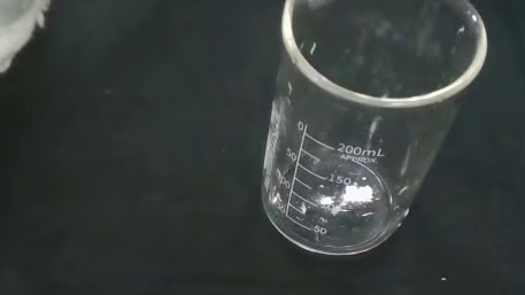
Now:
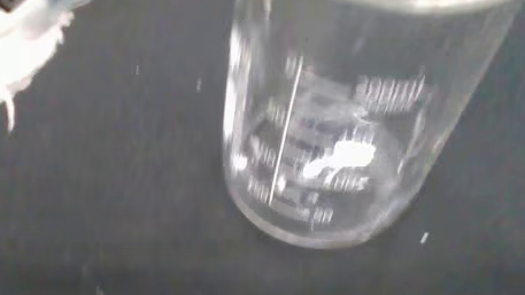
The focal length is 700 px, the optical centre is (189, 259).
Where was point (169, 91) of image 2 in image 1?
[250, 165]
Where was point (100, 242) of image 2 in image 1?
[204, 278]
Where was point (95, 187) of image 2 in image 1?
[199, 237]
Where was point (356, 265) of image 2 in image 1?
out of view
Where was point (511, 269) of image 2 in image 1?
out of view
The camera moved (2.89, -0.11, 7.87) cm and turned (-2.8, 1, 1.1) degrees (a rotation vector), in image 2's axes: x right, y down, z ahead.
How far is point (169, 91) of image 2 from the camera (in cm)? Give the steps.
Same point in image 1: (250, 165)
Lens distortion: small
With the camera's turn undone = (250, 165) rotated by (2.8, -1, -1.1) degrees = (236, 129)
Parallax in x = 236 - 169 = 67 px
Pixels from centre = 236 - 189 = 47 px
Depth = (focal length · move right - pixels from centre · move ahead) / parallax = (700 · 2.89 - 47 · 7.87) / 67 = (2023 - 369.89) / 67 = 1653.11 / 67 = 24.7 cm
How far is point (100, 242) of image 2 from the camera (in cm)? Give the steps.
Same point in image 1: (204, 278)
Lens distortion: small
With the camera's turn undone = (204, 278) rotated by (2.8, -1, -1.1) degrees = (192, 244)
Parallax in x = 192 - 100 = 92 px
Pixels from centre = 192 - 189 = 3 px
Depth = (focal length · move right - pixels from centre · move ahead) / parallax = (700 · 2.89 - 3 · 7.87) / 92 = (2023 - 23.61) / 92 = 1999.39 / 92 = 21.7 cm
